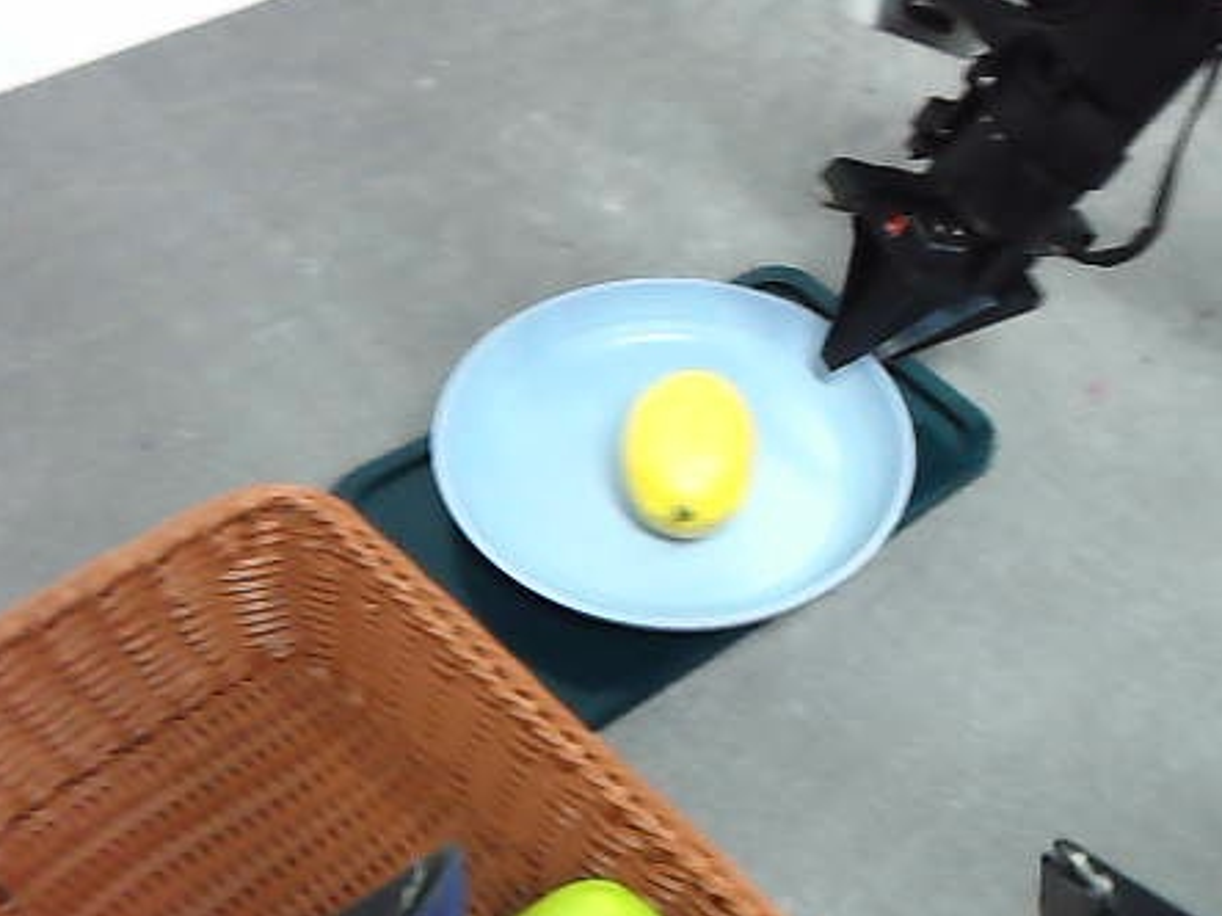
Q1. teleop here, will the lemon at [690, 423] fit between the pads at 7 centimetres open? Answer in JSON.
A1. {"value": true}

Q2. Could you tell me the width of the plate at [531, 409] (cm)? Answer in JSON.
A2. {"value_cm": 20.4}

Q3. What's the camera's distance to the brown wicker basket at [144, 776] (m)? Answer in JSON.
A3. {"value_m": 0.442}

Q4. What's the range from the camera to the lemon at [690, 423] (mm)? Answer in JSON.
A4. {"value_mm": 496}

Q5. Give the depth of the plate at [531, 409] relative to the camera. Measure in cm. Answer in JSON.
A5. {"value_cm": 55.4}

